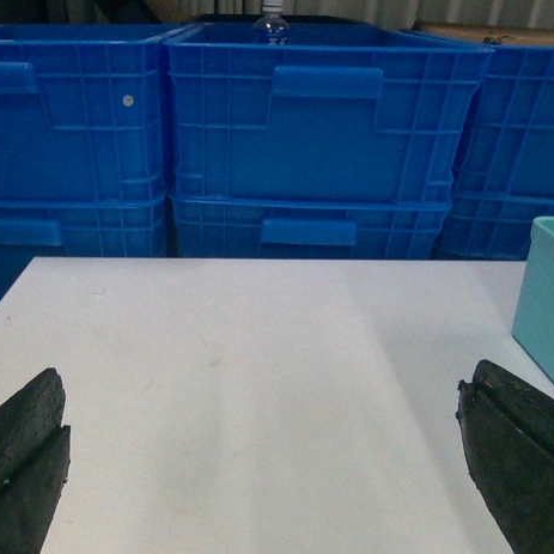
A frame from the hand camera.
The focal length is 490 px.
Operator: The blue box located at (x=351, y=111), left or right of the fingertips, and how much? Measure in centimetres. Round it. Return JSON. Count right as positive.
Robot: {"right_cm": 12}
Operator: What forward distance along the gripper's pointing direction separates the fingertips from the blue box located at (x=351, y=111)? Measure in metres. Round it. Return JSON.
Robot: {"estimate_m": 0.43}
